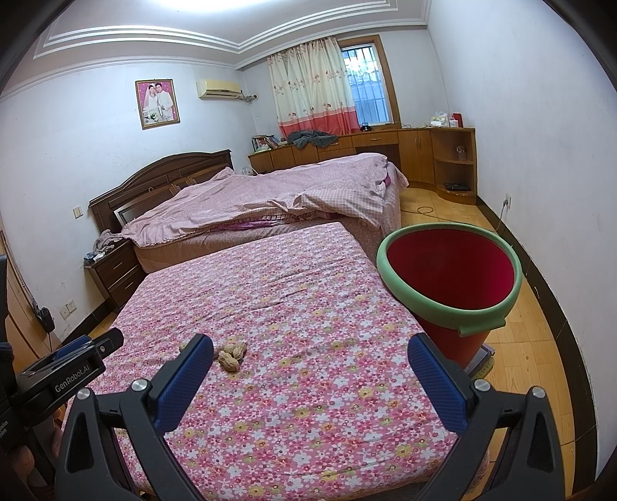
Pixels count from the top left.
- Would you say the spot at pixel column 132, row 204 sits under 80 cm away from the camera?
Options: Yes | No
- No
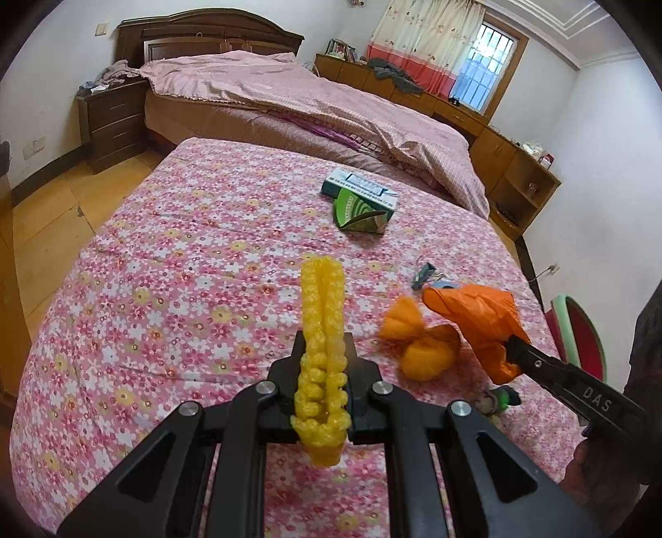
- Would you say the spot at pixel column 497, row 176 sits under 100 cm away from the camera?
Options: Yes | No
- No
